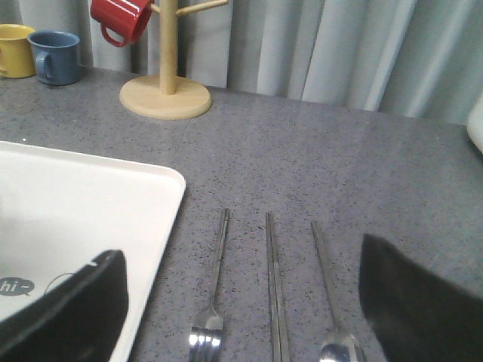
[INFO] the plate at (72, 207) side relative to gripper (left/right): left
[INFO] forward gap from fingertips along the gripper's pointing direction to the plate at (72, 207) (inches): 10.1
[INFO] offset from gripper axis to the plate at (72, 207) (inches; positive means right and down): [-7.1, 4.0]
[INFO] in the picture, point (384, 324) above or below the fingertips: below
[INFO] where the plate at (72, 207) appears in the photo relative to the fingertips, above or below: above
